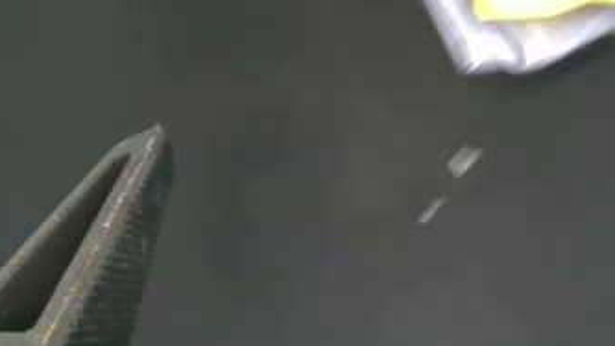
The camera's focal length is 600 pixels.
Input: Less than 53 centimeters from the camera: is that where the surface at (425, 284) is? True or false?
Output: True.
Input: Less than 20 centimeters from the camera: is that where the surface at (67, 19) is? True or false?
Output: False.
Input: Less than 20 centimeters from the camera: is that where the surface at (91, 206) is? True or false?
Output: True.
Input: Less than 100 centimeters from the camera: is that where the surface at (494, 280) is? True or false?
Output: True.
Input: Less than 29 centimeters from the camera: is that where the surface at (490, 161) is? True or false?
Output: False.
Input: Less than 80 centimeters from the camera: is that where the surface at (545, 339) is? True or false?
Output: True.
